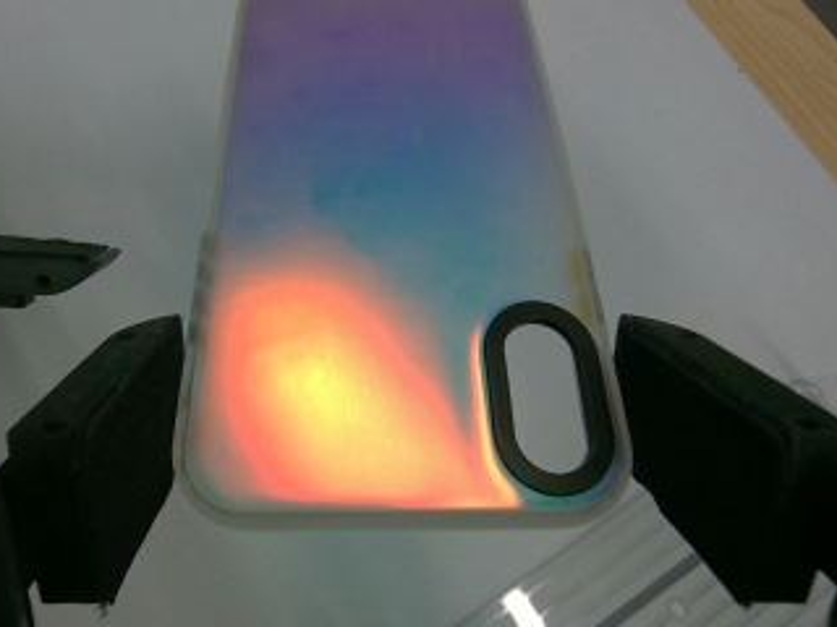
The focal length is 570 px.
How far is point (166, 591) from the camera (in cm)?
23.6
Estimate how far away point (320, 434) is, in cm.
7.9
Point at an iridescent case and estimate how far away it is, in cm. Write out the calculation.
Pixel: (393, 249)
Edge pixels: (205, 257), (587, 257)
Apparent size = 587 - 205 = 382 px
Real size ≈ 6.2 cm
Distance from the camera = focal length × real size / apparent size = 570 × 6.2 / 382 = 9.3 cm
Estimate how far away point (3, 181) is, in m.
0.274
